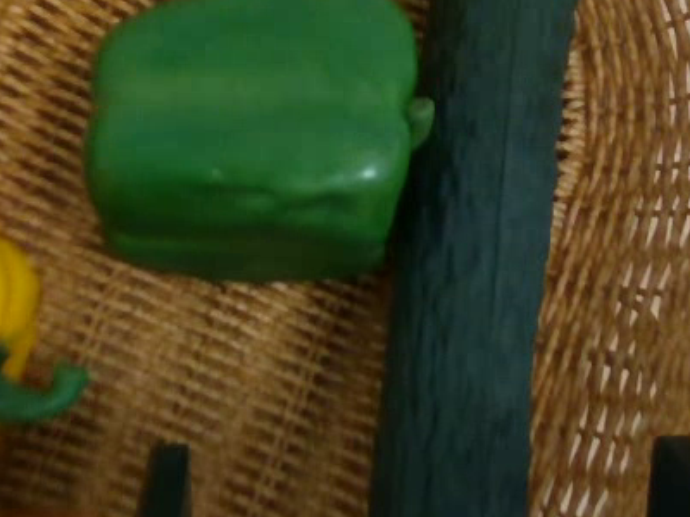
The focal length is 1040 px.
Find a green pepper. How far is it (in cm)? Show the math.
Pixel: (259, 119)
Edges: (90, 129), (428, 129)
Apparent size = 428 − 90 = 338 px
True size ≈ 8.0 cm
Distance from the camera = focal length × true size ÷ apparent size = 1040 × 8.0 ÷ 338 = 24.6 cm
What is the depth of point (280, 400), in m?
0.289
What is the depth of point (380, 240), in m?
0.250
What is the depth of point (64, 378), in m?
0.237
